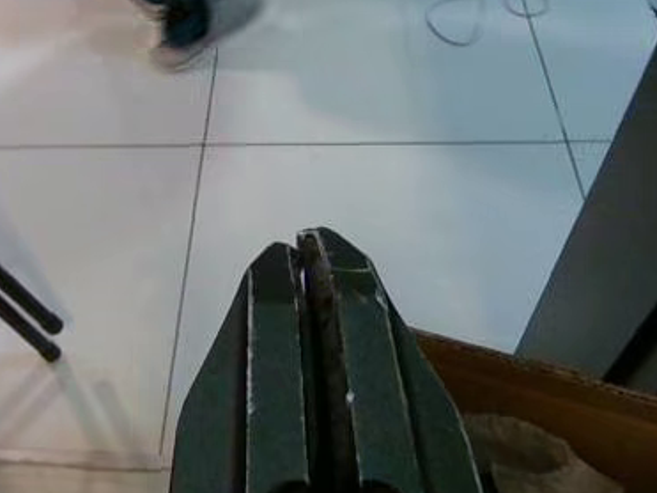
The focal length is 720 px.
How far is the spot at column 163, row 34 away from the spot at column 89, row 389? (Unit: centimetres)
About 59.3 cm, straight-line.

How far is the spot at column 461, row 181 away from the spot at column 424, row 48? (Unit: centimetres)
About 28.2 cm, straight-line.

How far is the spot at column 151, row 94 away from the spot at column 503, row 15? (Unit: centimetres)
About 61.6 cm, straight-line.

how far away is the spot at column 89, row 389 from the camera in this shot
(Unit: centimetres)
It's roughly 86.5 cm from the lens.

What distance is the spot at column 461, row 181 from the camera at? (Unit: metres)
Approximately 1.039 m.

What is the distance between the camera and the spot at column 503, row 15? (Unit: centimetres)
Looks like 124.5 cm.

